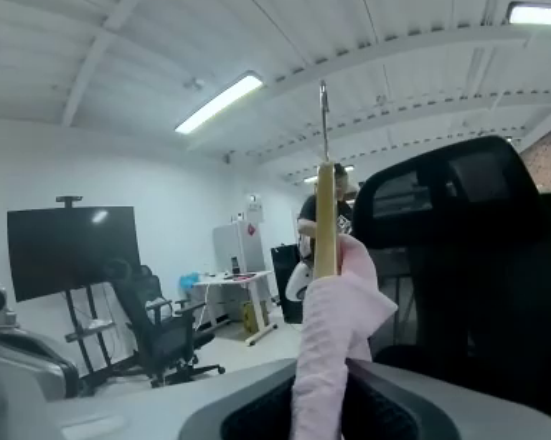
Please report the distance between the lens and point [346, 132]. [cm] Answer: 352.1cm
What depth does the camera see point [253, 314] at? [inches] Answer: 101.6in
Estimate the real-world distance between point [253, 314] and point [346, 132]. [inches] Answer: 126.3in
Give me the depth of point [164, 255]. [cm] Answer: 293.0cm
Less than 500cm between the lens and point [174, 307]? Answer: yep
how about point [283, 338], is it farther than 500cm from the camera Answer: nope
